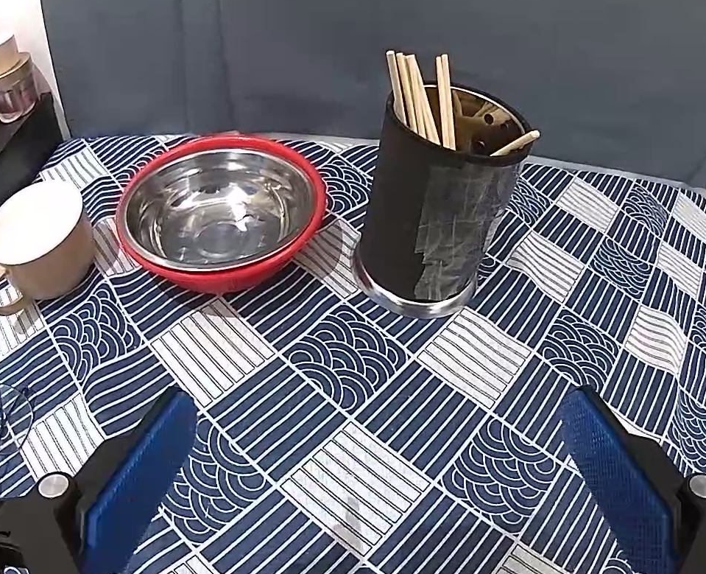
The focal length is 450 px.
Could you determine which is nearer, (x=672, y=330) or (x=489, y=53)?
(x=672, y=330)

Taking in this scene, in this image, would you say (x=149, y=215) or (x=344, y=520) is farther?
(x=149, y=215)

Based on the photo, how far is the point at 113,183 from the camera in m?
0.44

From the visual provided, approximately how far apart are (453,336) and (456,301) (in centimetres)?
3.1

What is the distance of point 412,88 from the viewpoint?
0.31 m

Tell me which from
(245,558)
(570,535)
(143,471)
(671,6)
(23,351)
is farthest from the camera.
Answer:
(671,6)

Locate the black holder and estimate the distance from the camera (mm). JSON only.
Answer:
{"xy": [435, 217], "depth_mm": 298}

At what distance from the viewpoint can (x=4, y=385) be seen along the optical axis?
0.28 metres

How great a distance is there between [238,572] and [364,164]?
0.42 metres

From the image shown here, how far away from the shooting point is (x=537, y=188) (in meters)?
0.52

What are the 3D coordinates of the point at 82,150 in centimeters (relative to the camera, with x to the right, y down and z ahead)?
(-34.0, -16.4, 47.4)

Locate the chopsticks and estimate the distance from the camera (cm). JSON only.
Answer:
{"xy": [422, 100], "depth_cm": 31.8}

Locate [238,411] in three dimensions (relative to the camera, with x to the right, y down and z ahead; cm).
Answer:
(-8.2, 8.9, 31.0)

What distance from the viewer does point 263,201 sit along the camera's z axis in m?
0.41

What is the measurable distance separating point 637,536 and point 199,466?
277 mm

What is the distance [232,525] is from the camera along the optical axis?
0.26 metres

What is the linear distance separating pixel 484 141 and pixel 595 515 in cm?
31.1

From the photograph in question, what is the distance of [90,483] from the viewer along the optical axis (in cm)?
7.2

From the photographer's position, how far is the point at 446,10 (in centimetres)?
39.6
